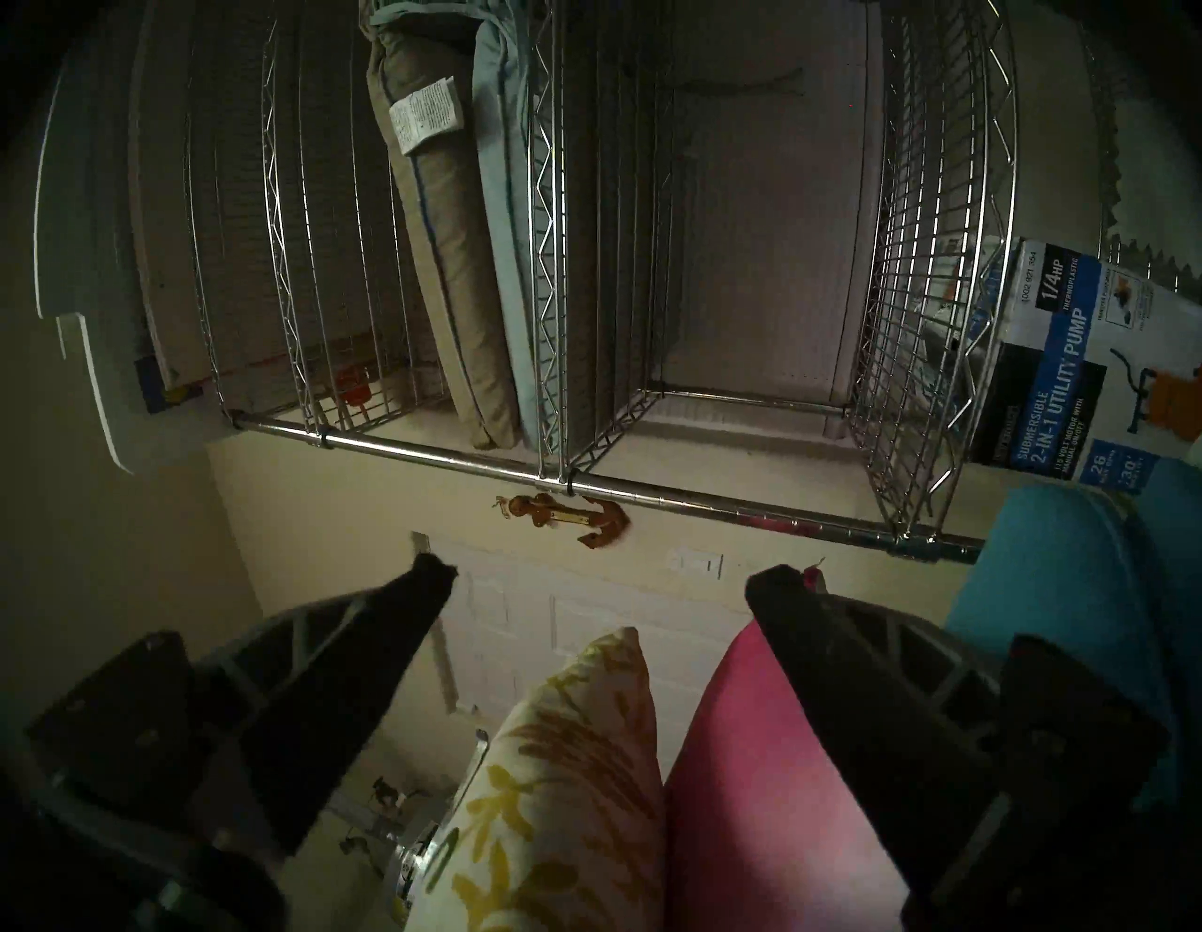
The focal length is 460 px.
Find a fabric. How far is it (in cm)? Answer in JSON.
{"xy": [435, 176], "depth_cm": 44.2}
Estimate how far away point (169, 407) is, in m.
0.643
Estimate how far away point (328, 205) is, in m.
0.697
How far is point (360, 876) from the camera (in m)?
1.657
